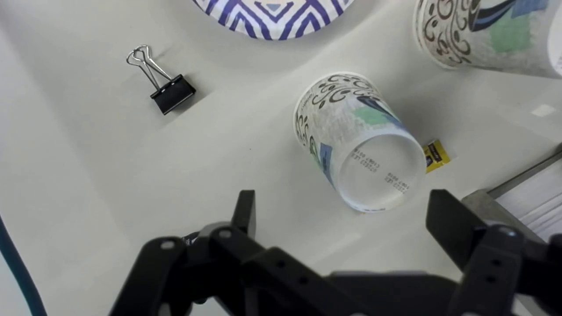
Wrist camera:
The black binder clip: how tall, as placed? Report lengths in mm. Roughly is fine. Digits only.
20
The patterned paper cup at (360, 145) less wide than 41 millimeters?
no
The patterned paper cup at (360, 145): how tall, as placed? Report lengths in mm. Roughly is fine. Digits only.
112
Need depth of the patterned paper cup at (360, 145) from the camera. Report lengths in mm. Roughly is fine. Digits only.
208
